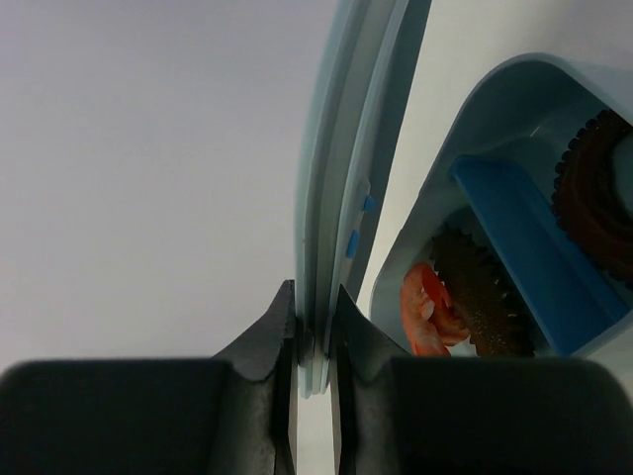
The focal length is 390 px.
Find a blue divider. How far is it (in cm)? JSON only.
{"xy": [572, 302], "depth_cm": 13.2}
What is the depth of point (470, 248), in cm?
18.1
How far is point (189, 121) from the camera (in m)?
0.338
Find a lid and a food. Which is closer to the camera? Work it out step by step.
Lid: at (372, 48), depth ~ 8.2 cm
Food: at (587, 207), depth ~ 12.9 cm
Compare the depths: 8.2 < 12.9
Closer: lid
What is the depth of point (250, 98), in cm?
33.3
